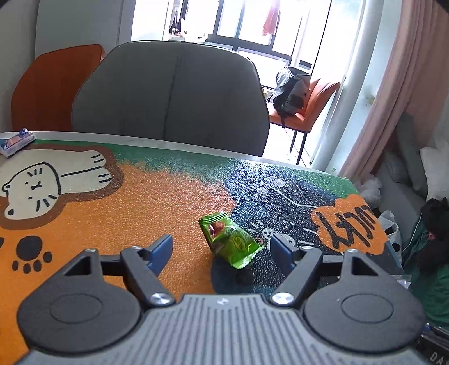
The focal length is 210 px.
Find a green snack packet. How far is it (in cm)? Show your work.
Pixel: (228, 241)
Edge pixels: (202, 217), (250, 260)
Size in pixels = √((250 − 202)² + (260 − 217)²) = 64 px
Physical size ≈ 4.5 cm
Depth = focal length × physical size / size in pixels = 210 × 4.5 / 64 = 14.8 cm
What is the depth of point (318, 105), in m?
1.45
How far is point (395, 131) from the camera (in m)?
1.27
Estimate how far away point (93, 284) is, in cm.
5.7
